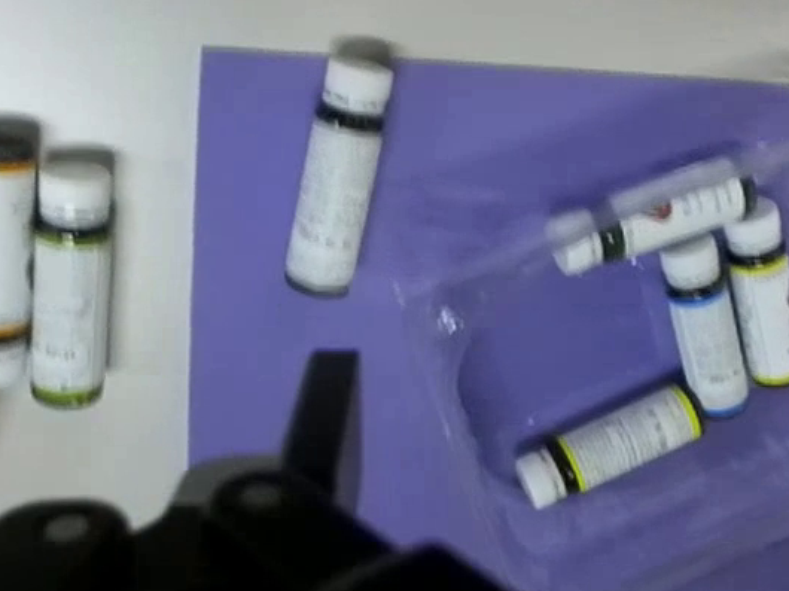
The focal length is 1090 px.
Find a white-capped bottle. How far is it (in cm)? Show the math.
Location: (346, 131)
Opposite edges: (314, 295), (366, 40)
Size in pixels = sqrt((366 - 314)^2 + (295 - 40)^2) = 260 px
Real size: about 9.2 cm
Distance = focal length * real size / size in pixels = 1090 * 9.2 / 260 = 38.6 cm
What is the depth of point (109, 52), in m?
0.35
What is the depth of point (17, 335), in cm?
36.5
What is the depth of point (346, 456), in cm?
13.4
